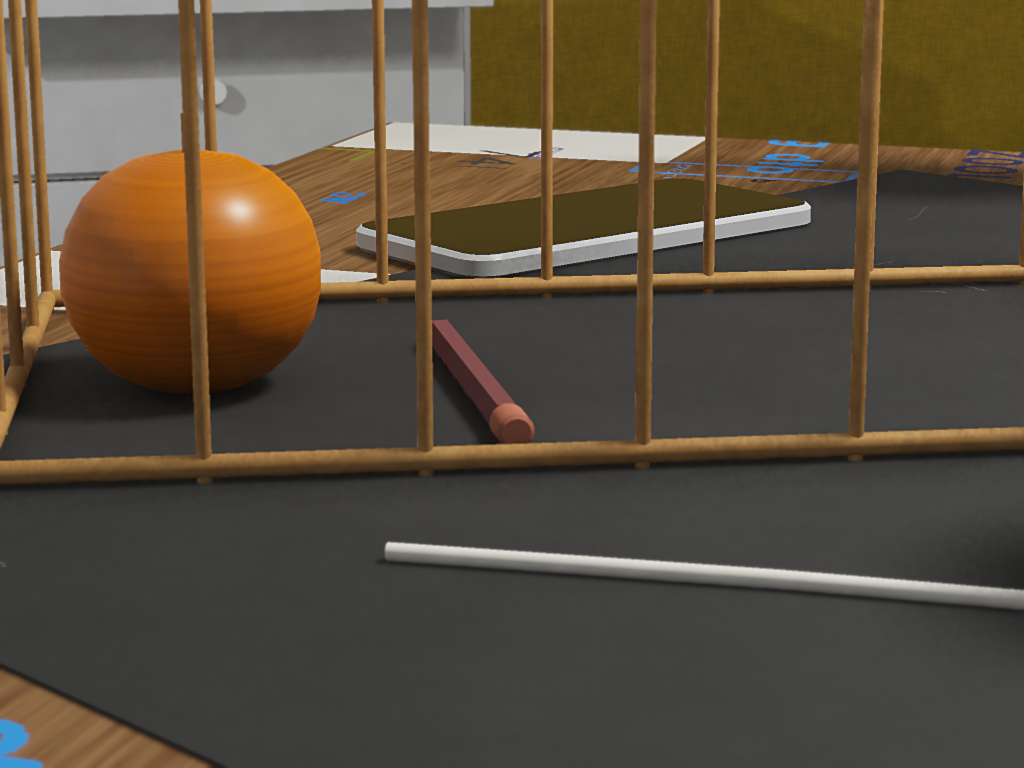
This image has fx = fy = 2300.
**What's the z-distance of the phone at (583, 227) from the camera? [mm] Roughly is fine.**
773

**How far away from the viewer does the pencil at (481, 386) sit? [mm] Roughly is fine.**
571

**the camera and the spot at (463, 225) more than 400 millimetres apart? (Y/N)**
Y

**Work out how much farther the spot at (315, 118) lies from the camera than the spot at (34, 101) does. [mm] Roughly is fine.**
1664

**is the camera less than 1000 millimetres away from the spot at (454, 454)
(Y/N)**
Y

